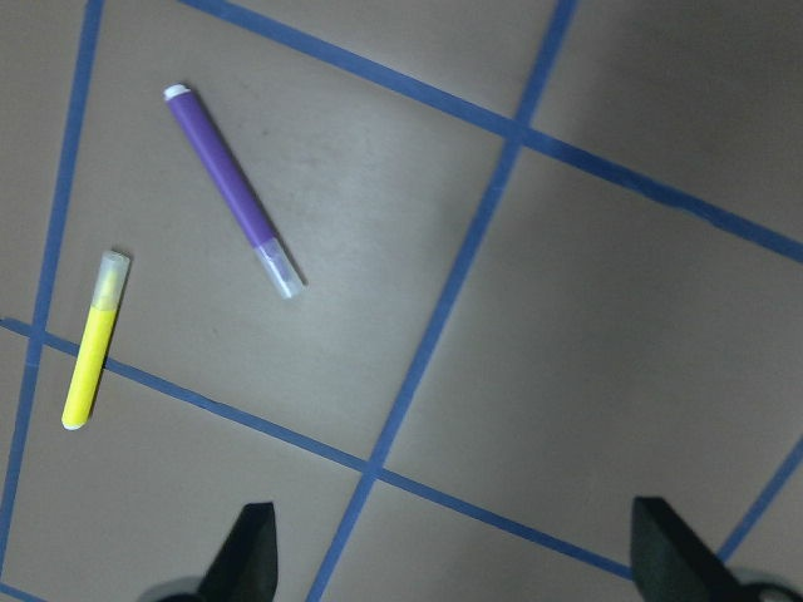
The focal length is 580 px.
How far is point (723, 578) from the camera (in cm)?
11.0
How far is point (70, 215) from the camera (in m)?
0.360
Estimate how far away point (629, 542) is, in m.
0.401
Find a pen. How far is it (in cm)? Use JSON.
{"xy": [182, 100], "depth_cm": 32.0}
